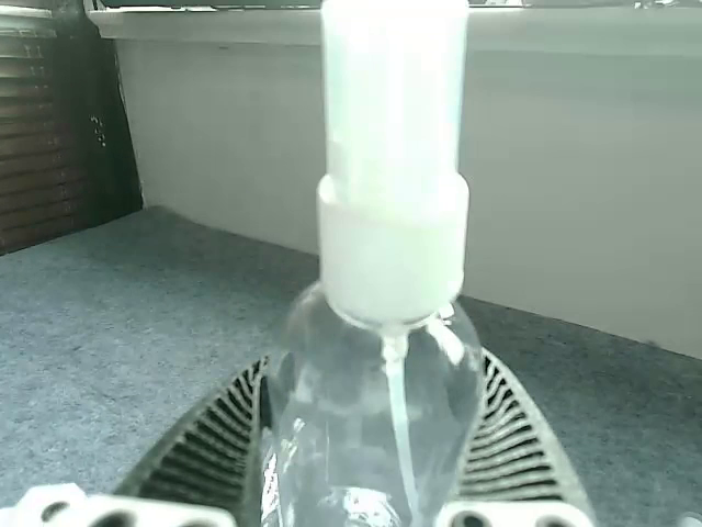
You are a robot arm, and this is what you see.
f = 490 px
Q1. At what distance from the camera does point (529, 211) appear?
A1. ~0.463 meters

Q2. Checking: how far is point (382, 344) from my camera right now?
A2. ~0.098 meters

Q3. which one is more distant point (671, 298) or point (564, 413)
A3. point (671, 298)

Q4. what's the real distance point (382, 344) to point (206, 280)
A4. ~0.487 meters

